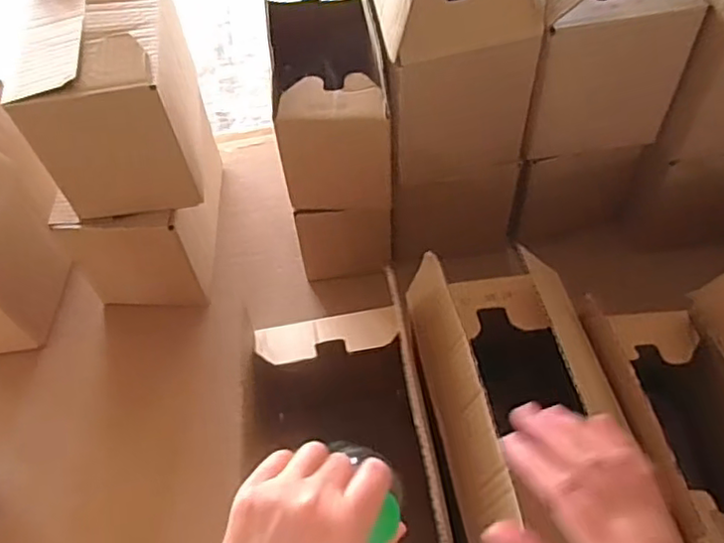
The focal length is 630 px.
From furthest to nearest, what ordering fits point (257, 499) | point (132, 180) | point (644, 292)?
point (644, 292), point (132, 180), point (257, 499)

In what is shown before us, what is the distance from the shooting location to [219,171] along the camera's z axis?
2.847ft

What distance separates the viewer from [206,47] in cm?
247.5

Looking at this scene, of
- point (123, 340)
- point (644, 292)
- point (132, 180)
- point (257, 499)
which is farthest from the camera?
point (644, 292)

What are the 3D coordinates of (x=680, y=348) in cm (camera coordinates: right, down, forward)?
(25.7, 6.0, 53.1)

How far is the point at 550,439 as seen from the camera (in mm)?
364

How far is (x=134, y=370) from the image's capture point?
0.716 m

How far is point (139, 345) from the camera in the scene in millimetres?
729

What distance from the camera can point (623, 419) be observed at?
18.50 inches

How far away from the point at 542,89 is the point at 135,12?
38.3 centimetres

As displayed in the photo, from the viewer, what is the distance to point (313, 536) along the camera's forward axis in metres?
0.322

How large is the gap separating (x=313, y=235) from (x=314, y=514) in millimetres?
400

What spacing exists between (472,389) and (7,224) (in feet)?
1.750

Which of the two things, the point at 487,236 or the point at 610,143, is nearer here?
the point at 610,143

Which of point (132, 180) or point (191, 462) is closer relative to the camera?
point (132, 180)

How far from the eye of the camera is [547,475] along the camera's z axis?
34.9 cm

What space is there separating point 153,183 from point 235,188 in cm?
26.5

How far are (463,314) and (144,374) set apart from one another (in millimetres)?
383

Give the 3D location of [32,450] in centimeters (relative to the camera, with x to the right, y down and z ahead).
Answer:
(-34.9, 18.7, 66.3)

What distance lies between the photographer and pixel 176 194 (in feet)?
1.989

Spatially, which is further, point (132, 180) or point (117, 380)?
point (117, 380)

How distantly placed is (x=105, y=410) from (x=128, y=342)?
8.0 cm

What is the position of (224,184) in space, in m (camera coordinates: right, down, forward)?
(-0.194, -0.125, 0.867)
